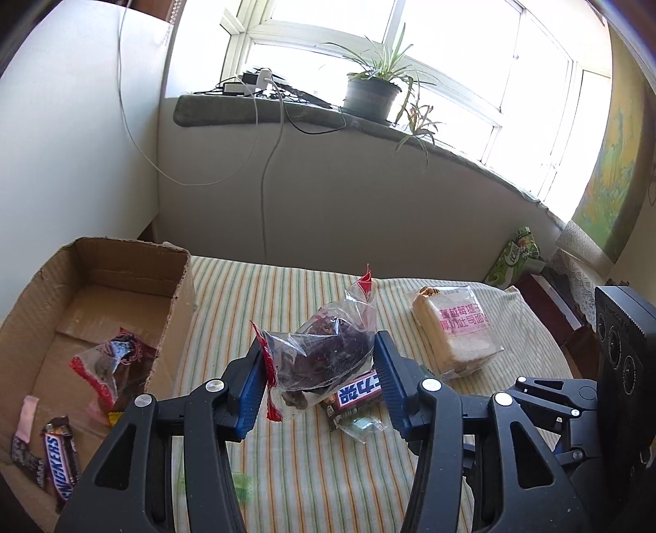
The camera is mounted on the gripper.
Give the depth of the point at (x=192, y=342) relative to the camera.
20.3 cm
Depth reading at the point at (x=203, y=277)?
26.8 cm
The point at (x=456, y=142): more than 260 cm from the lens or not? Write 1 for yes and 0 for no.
0
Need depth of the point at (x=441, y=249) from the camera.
76.5 cm
